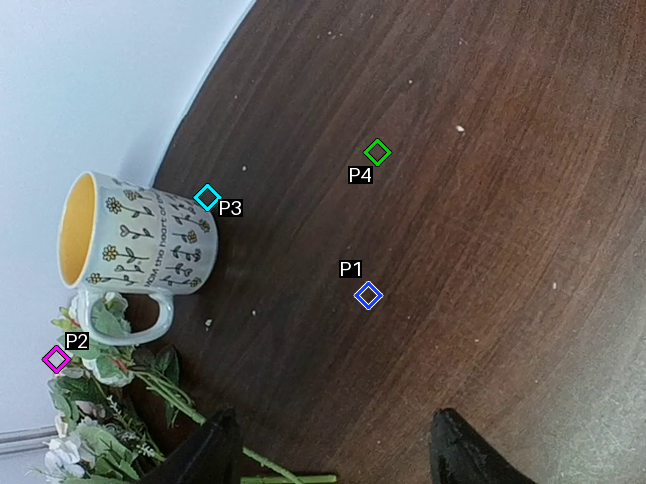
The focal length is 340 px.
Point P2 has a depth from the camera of 0.362 metres.
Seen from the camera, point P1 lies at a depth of 0.215 metres.
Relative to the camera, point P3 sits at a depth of 0.301 metres.
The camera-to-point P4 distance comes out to 0.224 metres.
